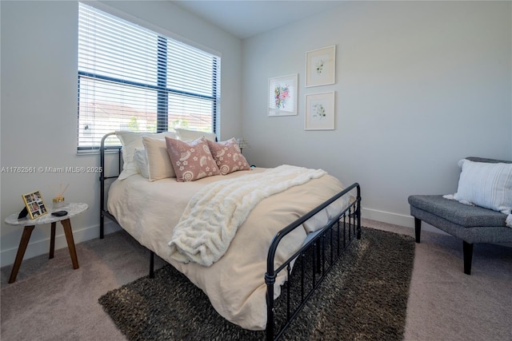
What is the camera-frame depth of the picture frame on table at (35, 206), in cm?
171.3
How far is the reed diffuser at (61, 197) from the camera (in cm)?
189.9
